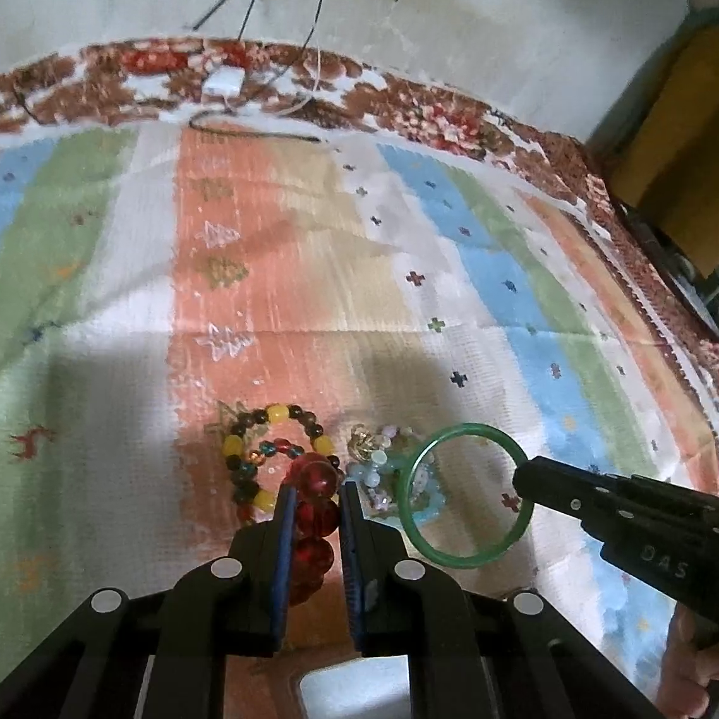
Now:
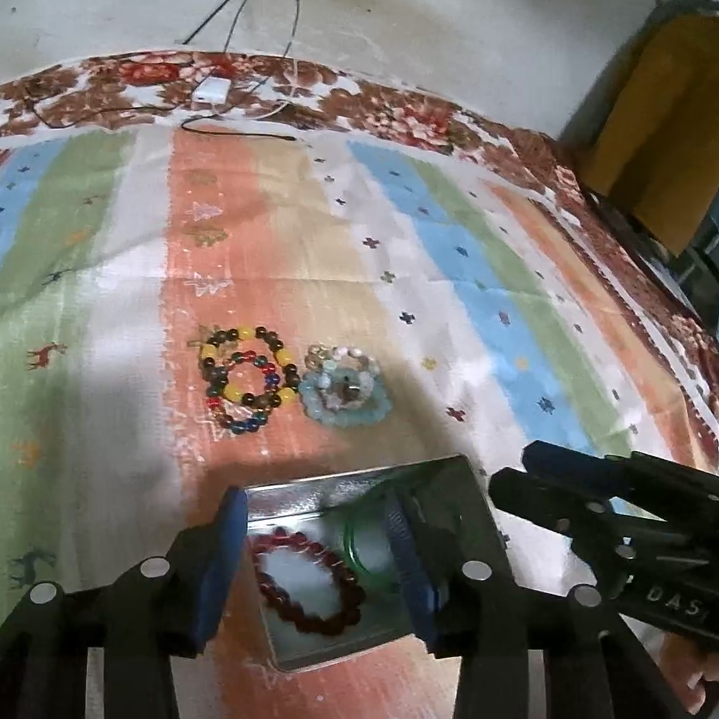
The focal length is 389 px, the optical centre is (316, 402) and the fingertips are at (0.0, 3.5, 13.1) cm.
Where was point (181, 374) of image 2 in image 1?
[200, 472]
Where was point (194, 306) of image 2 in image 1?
[210, 374]
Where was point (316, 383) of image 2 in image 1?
[363, 480]
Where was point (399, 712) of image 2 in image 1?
out of view
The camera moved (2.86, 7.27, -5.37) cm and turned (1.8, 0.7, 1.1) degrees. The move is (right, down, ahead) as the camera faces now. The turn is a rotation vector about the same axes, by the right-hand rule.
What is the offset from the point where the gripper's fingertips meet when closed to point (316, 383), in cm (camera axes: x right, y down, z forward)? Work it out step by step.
In image 1: (363, 480)
Lens distortion: small
Corrected for the turn = (363, 480) rotated by (-1.8, -0.7, -1.1) degrees = (360, 492)
Shift in y = 492 − 383 = 109 px
Pixels from centre = 492 − 402 = 90 px
Depth = (focal length × move down − pixels from centre × move ahead) ÷ shift = (389 × 7.27 − 90 × (-5.37)) ÷ 109 = (2828.03 − (-483.3)) ÷ 109 = 3311.33 ÷ 109 = 30.4 cm
Right of the camera = (x − centre x) × depth ÷ focal length = (316 − 316) × 30.4 ÷ 389 = 0.0 cm
Down from the camera = (y − centre y) × depth ÷ focal length = (383 − 402) × 30.4 ÷ 389 = -1.5 cm
From the fingertips = (right, down, depth) − fingertips = (0.0, -1.5, 30.4) − (0.0, 3.5, 13.1) = (0.0, -5.0, 17.3) cm
Is that point where the fingertips would close? no
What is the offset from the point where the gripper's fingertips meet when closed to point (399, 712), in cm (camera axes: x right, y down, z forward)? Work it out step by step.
In image 1: out of view, so can't triangulate
Depth by eye ≈ 17.6 cm
Right of the camera ≈ 5.0 cm
Down from the camera ≈ 18.8 cm
From the fingertips = (right, down, depth) − fingertips = (5.0, 18.8, 17.6) − (0.0, 3.5, 13.1) = (5.0, 15.3, 4.5) cm
Is that point where the fingertips would close? no
